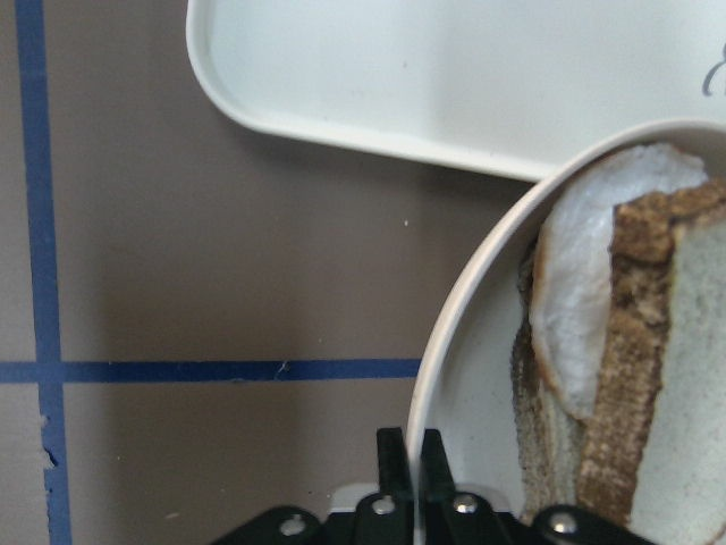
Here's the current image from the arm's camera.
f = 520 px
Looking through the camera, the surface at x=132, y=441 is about 250 mm away.
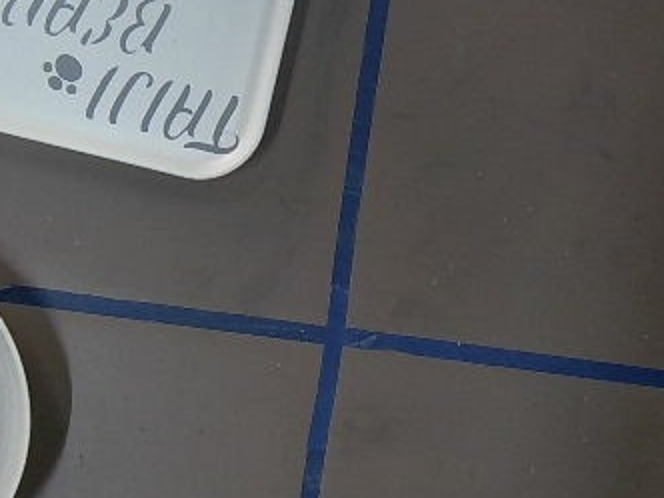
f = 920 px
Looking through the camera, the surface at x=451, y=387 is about 502 mm away.
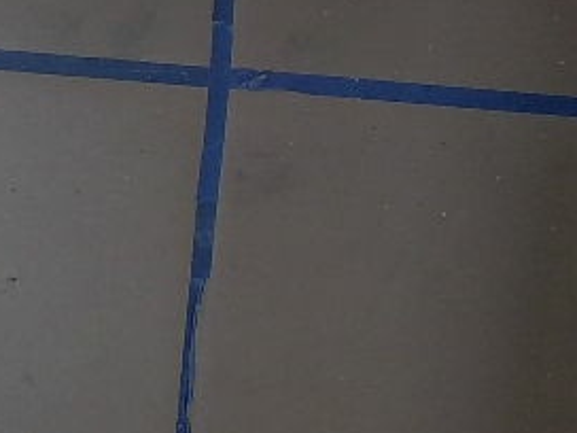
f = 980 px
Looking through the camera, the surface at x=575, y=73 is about 488 mm away.
